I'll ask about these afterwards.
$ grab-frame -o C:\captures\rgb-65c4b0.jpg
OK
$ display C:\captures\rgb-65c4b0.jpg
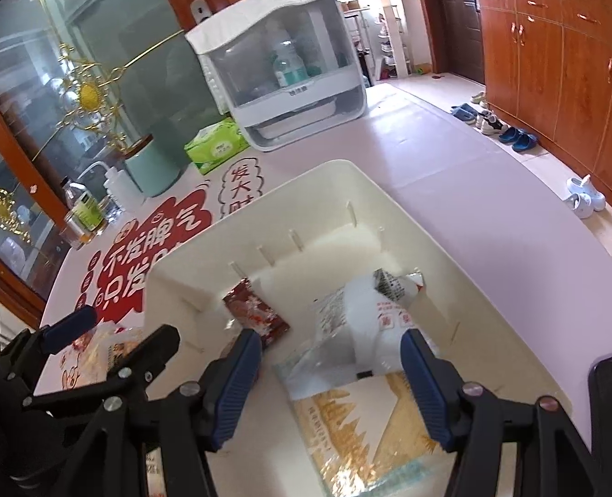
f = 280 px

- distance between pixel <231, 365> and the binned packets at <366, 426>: 13 cm.
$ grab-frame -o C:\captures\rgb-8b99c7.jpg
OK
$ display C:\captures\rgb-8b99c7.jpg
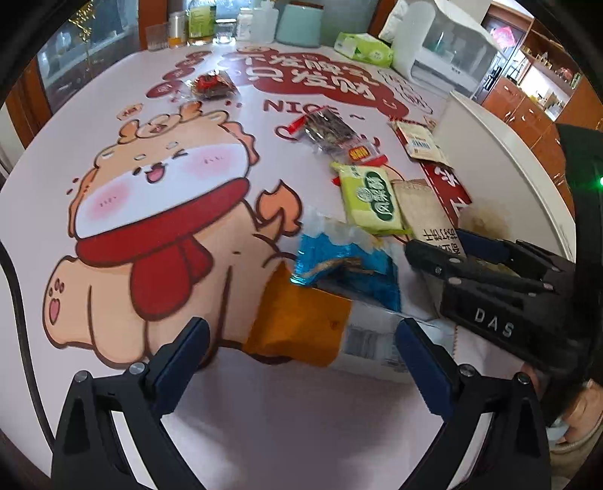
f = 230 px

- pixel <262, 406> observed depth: 10 cm.
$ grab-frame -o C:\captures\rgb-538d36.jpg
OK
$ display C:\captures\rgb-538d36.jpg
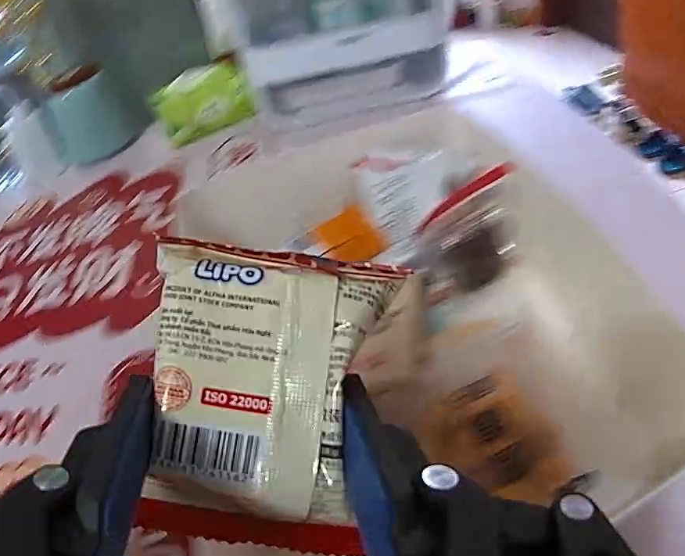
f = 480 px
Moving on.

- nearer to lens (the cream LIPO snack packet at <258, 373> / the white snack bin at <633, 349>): The cream LIPO snack packet.
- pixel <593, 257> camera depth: 26 cm.
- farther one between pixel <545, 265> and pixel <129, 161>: Pixel <129, 161>.
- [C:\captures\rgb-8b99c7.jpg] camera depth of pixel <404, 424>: 11 cm.
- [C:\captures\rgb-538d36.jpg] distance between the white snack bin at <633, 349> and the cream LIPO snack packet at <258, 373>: 23 cm.
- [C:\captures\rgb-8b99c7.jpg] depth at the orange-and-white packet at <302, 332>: 11 cm.
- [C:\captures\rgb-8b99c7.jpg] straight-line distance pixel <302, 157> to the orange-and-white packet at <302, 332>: 15 cm.
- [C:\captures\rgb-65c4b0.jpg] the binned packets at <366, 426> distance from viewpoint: 17 cm.
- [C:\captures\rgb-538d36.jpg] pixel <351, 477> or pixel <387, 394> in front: Pixel <351, 477>.
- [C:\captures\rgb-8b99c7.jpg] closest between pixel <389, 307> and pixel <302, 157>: Pixel <389, 307>.
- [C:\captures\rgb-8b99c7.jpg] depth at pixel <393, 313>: 12 cm.
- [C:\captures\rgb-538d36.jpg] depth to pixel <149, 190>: 54 cm.
